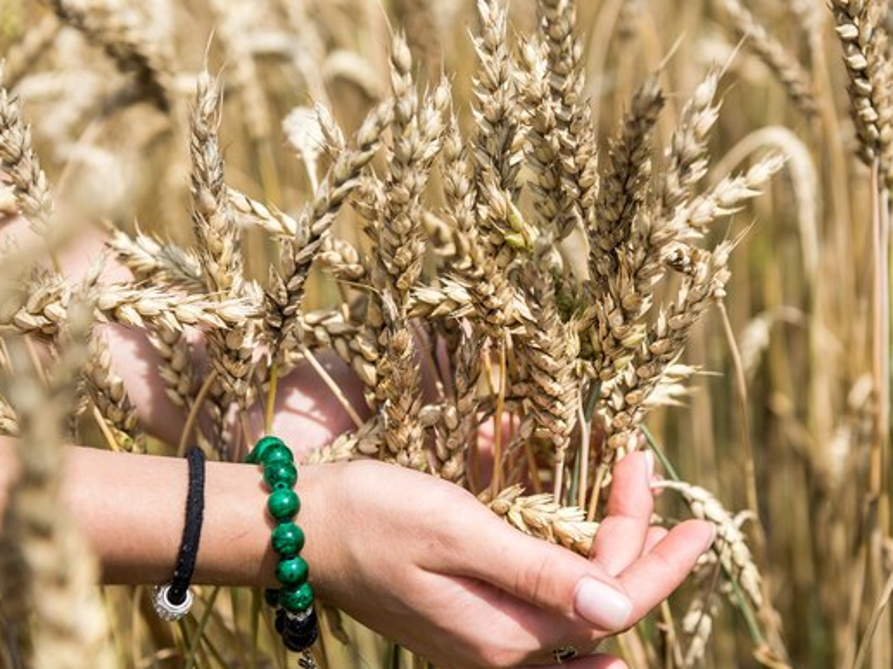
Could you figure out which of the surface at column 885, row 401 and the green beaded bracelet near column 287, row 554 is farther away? The surface at column 885, row 401 is the more distant one.
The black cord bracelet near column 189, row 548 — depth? Somewhere near 0.524 m.
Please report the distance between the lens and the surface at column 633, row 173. It's roughly 0.492 m from the lens.
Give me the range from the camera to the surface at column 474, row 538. Estimated at 0.510 m.
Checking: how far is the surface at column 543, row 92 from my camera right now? Somewhere near 0.505 m.
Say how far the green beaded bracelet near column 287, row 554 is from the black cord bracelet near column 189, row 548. It's about 0.035 m.
